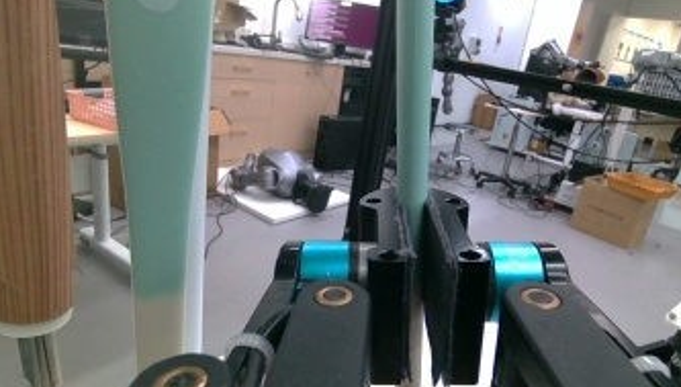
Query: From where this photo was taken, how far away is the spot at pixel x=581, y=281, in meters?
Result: Maybe 2.261 meters.
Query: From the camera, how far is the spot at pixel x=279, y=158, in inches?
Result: The depth is 104.3 inches.
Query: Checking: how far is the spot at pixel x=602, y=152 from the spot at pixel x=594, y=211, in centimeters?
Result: They're about 67.3 centimeters apart.
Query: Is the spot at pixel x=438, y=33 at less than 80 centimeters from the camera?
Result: no
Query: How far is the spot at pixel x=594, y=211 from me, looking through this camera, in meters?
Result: Estimated at 2.920 meters.
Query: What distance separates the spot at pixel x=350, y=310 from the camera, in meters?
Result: Estimated at 0.067 meters.
